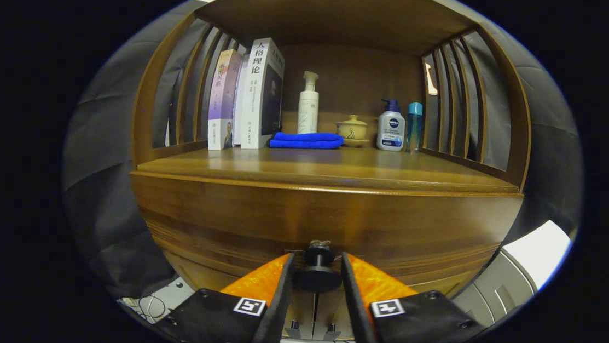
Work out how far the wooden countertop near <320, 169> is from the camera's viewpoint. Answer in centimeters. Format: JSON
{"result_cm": 16.4}
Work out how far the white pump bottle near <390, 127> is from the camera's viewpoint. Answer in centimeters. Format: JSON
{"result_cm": 35.1}
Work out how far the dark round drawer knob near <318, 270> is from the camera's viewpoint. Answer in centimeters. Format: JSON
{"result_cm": 10.9}
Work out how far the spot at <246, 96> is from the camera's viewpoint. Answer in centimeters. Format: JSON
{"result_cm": 29.5}
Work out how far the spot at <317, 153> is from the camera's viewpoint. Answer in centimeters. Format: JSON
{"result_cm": 26.4}
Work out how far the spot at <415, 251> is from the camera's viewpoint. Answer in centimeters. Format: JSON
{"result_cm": 13.4}
